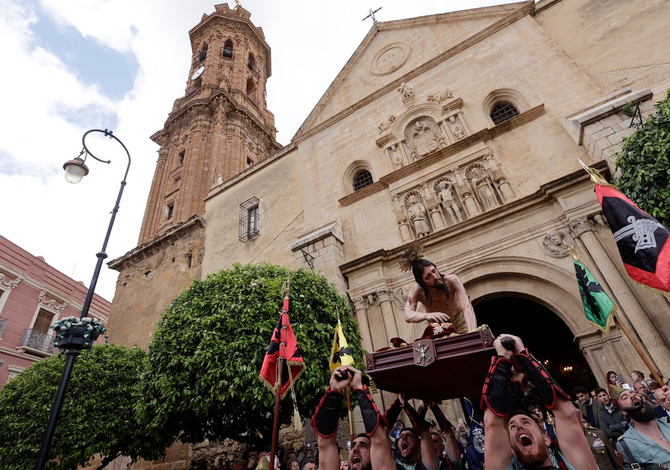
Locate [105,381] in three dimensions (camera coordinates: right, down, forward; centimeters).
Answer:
(-612, 391, 998)

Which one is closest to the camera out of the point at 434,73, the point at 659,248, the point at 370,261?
the point at 659,248

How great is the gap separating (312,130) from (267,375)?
11.3 meters

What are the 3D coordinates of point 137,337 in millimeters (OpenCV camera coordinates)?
(-8256, 4298, 15651)

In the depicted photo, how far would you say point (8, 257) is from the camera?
18.4 metres

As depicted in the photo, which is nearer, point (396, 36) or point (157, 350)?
point (157, 350)

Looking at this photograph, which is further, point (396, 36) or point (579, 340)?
point (396, 36)

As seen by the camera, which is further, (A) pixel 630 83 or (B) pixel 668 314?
(A) pixel 630 83

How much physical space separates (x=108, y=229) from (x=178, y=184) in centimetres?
1786

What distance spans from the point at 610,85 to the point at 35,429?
54.0ft

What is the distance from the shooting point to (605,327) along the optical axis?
19.4 feet

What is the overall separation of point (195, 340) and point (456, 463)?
5689 mm

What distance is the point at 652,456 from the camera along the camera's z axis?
129 inches

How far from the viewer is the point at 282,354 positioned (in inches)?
193

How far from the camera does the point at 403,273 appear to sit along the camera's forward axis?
9838 mm

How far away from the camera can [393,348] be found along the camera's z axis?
11.7ft

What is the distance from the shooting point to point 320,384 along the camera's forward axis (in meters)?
7.06

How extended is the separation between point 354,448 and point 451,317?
1.81m

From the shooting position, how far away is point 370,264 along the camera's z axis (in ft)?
33.2

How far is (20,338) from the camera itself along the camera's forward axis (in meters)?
18.1

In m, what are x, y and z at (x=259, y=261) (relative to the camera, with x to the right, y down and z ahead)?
(-2.72, 0.96, 13.41)

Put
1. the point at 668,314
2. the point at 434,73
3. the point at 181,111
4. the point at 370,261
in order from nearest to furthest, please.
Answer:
the point at 668,314
the point at 370,261
the point at 434,73
the point at 181,111

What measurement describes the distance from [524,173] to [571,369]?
8.82m
